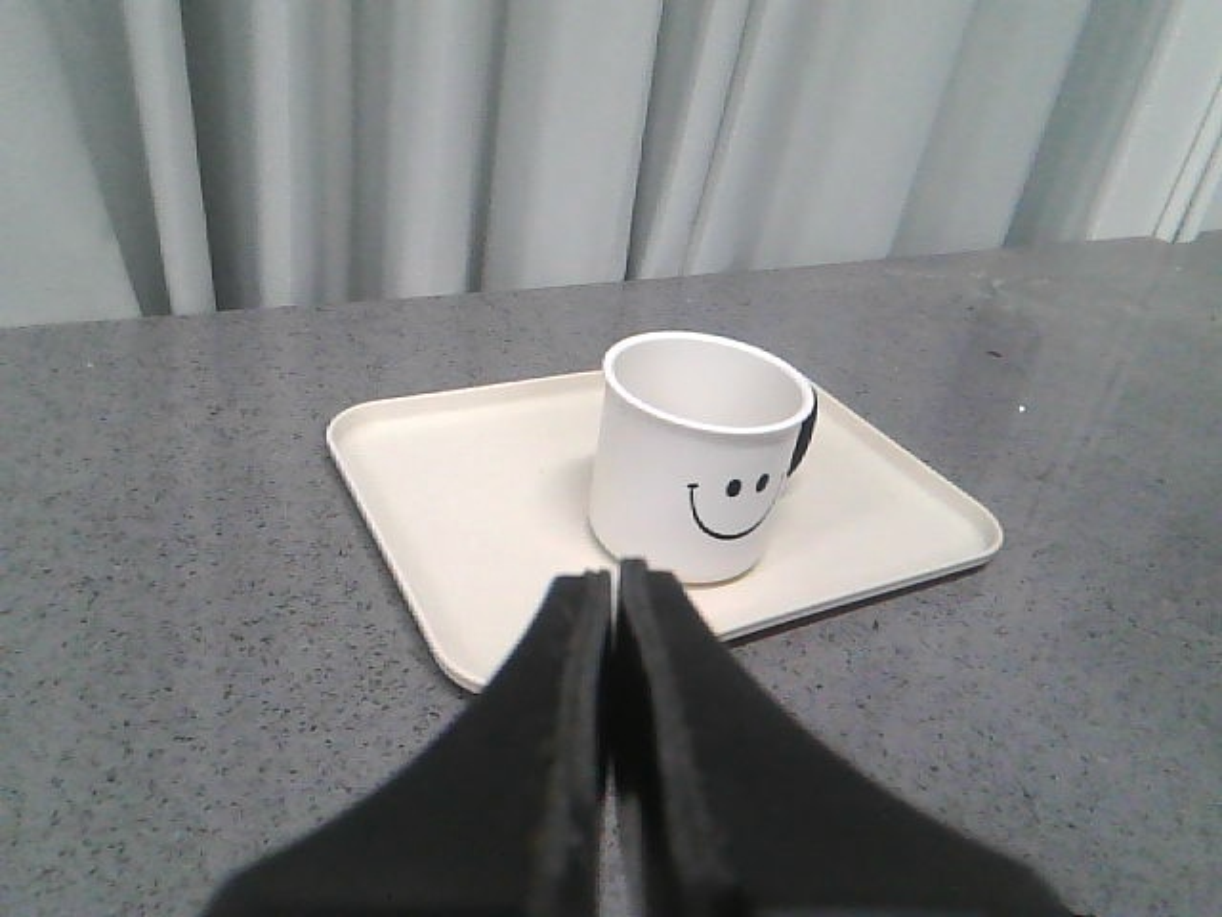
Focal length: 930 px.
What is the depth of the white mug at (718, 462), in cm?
39.4
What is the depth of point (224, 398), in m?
0.501
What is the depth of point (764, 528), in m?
0.413
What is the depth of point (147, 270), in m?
0.575
